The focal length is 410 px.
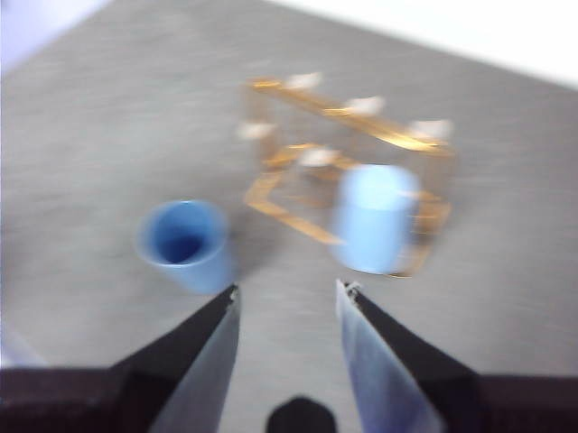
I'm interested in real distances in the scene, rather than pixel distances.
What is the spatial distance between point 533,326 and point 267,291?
302 mm

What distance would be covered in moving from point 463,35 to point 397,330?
2.402ft

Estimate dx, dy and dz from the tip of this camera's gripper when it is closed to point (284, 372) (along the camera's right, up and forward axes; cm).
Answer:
(-1.3, -14.6, 31.3)

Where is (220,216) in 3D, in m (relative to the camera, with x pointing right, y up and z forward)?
(-0.105, -0.003, 0.564)

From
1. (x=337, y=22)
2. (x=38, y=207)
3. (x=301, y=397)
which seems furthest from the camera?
(x=337, y=22)

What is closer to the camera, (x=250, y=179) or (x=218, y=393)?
(x=218, y=393)

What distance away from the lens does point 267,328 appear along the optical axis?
1.555ft

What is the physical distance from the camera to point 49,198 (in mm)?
602

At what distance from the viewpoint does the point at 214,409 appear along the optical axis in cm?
10.1

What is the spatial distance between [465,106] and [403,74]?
0.396ft

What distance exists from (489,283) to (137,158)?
1.719 feet

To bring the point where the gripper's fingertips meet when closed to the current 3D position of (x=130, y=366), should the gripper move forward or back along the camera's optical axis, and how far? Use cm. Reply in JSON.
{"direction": "back", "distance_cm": 5.7}

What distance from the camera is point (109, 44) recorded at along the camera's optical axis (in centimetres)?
79.4

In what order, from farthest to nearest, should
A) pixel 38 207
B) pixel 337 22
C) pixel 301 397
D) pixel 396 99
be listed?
pixel 337 22 → pixel 396 99 → pixel 38 207 → pixel 301 397

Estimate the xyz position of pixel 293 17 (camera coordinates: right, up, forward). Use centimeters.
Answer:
(-0.6, 39.0, 80.5)

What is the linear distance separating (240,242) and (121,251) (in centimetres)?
15.9

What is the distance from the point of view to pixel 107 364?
18.30 inches

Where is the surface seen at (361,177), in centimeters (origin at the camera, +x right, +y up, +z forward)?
(6.5, 3.7, 40.1)

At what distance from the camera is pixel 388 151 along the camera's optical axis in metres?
0.600

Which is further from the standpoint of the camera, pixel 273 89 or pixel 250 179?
pixel 250 179

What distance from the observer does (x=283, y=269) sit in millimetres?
514

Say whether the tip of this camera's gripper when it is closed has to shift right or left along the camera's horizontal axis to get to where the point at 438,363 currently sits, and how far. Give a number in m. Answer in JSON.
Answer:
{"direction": "right", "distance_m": 0.029}

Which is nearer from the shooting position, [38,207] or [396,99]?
[38,207]

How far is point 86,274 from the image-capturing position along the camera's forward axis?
0.529 m

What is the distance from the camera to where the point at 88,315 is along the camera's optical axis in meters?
0.499

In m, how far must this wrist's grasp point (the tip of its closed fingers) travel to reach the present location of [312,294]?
0.366

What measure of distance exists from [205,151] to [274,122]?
11.8cm
